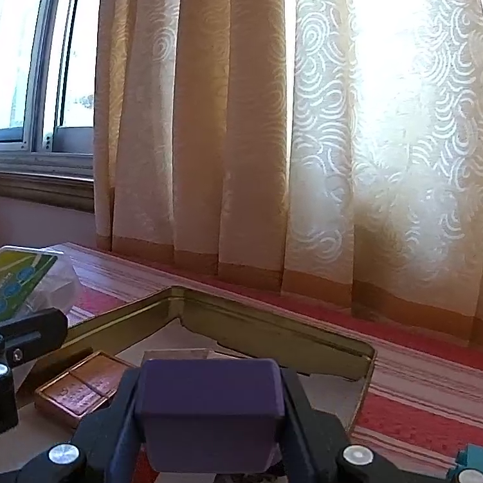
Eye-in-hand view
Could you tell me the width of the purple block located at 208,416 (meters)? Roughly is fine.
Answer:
About 0.04 meters
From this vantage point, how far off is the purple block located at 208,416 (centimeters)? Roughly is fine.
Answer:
About 9 centimeters
